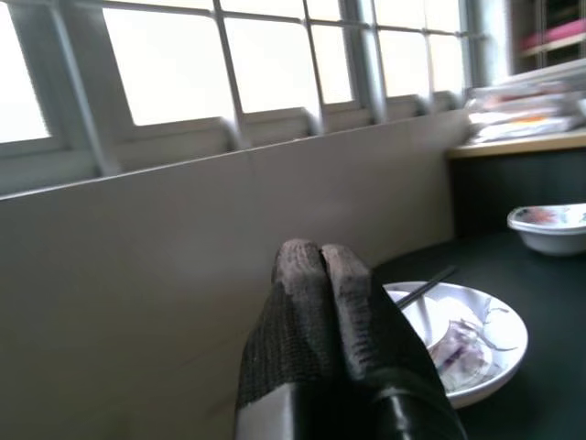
Prompt: Give me the range from the camera to point (x=355, y=71). Report lengths in centimetres.
Response: 76

Prompt: How far away from the viewer does point (x=475, y=321) sit? Report lengths in centimetres.
Response: 39

Prompt: Quick one: point (x=186, y=130) nearer the lens than point (x=204, y=196)?
Response: No

Prompt: Give me the range from the camera to point (x=9, y=356). Report lengths in centimetres.
Response: 33

Prompt: What's the distance between point (x=204, y=196) and point (x=355, y=71)? Report lengths in centimetres.
Response: 48

Prompt: What's the distance to point (x=276, y=206) from the camera position? Report lengths in centimetres.
Response: 51

